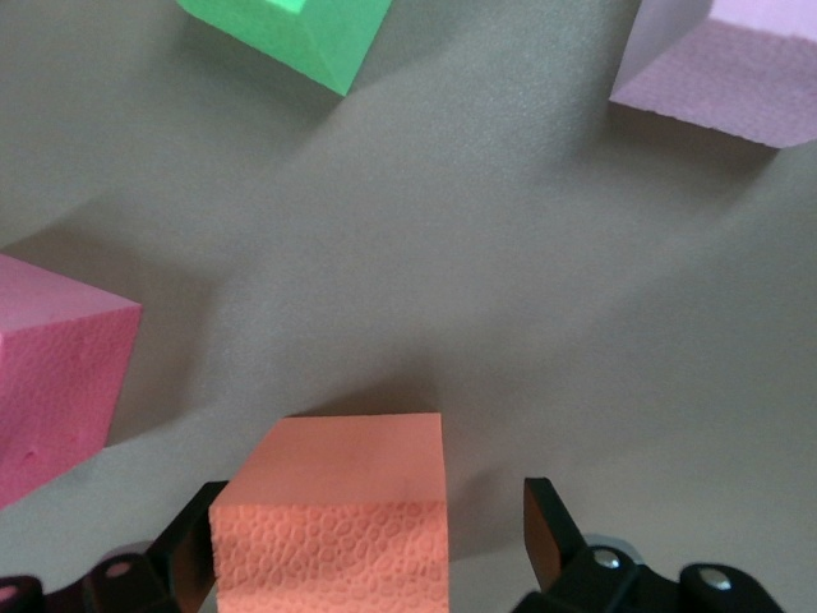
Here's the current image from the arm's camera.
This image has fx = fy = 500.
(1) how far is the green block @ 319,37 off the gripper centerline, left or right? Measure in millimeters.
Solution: To line the gripper up with the green block @ 319,37, it needs to move 12 mm left.
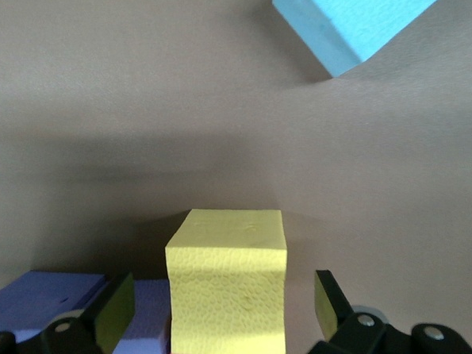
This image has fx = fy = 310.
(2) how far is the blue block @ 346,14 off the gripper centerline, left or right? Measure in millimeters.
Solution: To line the gripper up with the blue block @ 346,14, it needs to move 53 mm right.
